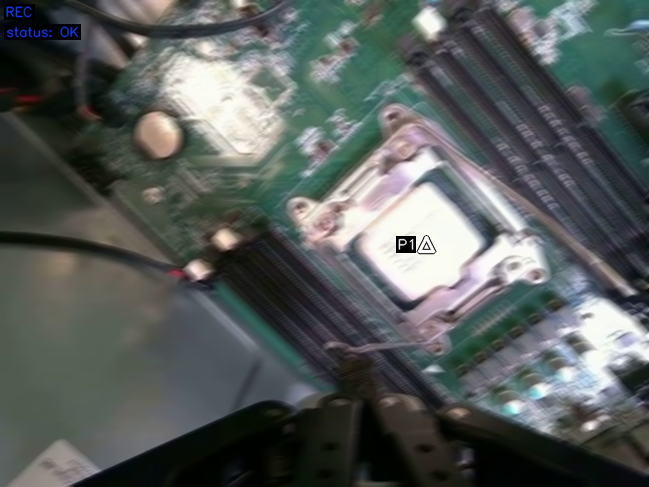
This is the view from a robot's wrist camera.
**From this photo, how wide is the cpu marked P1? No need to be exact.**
approx. 4 centimeters

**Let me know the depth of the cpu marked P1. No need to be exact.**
approx. 17 centimeters

